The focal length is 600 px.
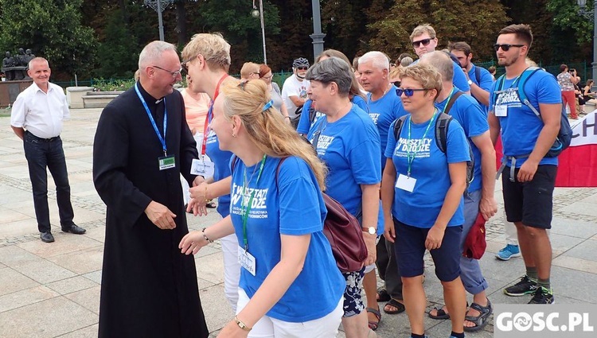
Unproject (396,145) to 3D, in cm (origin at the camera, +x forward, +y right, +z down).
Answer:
(377, 62, -14)

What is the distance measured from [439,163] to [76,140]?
15.4m

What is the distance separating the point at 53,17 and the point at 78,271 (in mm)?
38874

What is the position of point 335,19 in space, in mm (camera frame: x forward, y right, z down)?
(41562, 2560, -10349)

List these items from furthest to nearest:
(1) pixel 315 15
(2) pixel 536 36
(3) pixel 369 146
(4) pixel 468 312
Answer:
(2) pixel 536 36 → (1) pixel 315 15 → (4) pixel 468 312 → (3) pixel 369 146

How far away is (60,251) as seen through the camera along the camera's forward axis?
252 inches

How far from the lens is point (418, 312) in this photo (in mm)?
3660

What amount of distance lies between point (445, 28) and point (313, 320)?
108 feet

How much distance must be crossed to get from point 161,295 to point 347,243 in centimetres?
147

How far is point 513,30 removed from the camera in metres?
4.48

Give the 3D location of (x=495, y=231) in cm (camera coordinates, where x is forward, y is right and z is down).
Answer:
(658, 216, 68)

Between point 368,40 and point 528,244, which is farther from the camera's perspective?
point 368,40

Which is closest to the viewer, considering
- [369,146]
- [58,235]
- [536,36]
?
[369,146]

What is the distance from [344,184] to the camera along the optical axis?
3445 millimetres

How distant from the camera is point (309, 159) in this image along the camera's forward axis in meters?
2.36

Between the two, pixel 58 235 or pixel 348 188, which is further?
pixel 58 235

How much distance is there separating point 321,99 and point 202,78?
2.39 feet

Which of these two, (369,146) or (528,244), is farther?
(528,244)

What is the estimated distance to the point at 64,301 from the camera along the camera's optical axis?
4953 millimetres

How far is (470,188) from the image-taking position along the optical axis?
13.3ft

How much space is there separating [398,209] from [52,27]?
4084 centimetres

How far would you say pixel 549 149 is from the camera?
4312 mm

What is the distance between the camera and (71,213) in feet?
23.4
